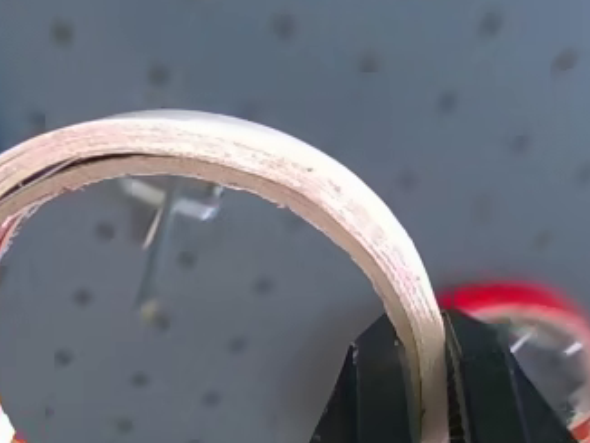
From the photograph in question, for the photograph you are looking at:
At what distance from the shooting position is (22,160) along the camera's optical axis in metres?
0.11

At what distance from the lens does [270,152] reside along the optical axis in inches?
4.28

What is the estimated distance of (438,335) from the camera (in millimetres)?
112

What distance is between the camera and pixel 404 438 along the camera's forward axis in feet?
0.29

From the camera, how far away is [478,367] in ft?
0.33

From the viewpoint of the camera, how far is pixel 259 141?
0.11 meters

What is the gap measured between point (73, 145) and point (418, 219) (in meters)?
0.16

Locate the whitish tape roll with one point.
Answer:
(123, 386)

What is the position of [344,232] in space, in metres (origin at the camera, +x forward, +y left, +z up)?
(0.111, -0.008, -0.002)

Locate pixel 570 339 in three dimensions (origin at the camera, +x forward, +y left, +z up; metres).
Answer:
(0.276, -0.112, -0.048)

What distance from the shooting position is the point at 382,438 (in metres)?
0.09

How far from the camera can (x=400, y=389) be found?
0.328 ft

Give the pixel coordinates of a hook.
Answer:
[160,245]

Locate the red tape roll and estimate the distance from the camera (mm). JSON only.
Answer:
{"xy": [547, 351], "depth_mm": 278}
